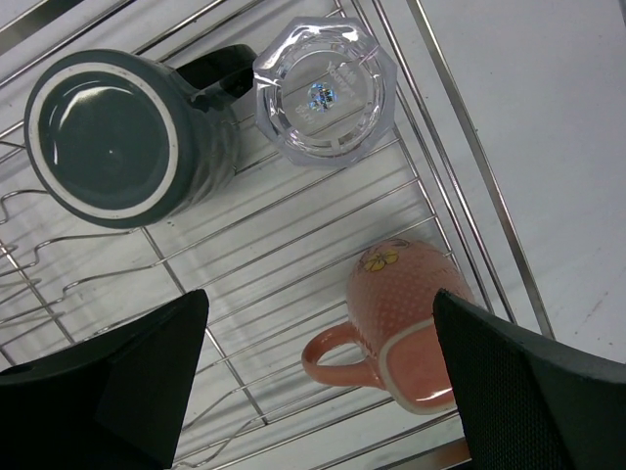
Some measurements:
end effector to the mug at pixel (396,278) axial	4.0 centimetres.
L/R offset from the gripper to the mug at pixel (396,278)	4.4 centimetres right.
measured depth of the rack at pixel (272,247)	30.8 centimetres.
